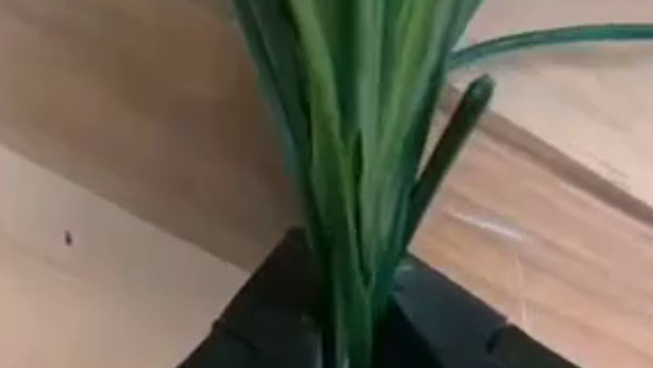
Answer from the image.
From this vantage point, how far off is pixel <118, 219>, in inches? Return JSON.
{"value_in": 4.9}
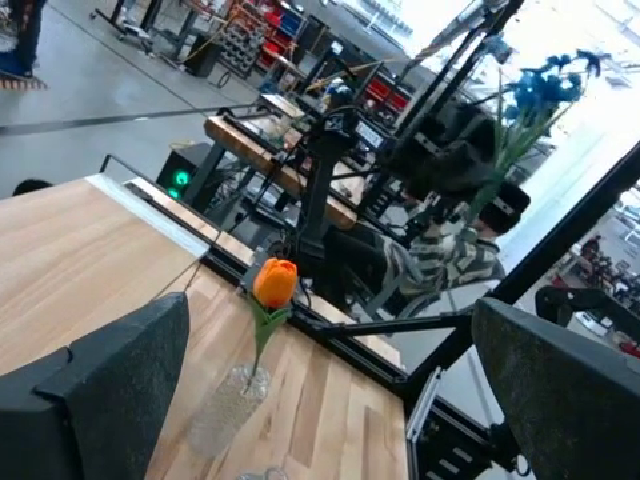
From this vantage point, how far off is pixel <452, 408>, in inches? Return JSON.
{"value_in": 36.2}
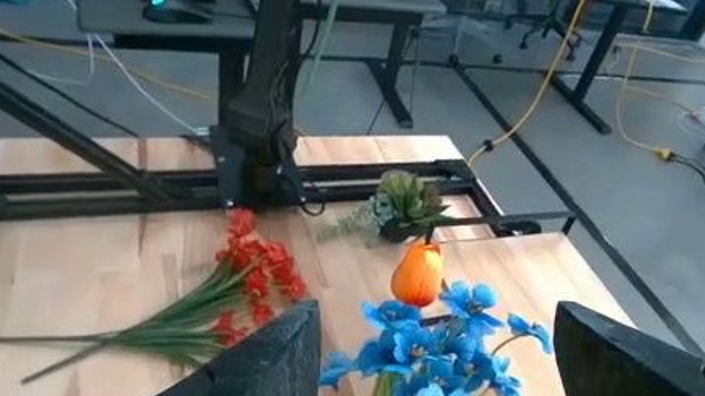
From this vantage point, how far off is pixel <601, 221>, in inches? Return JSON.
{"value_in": 95.3}
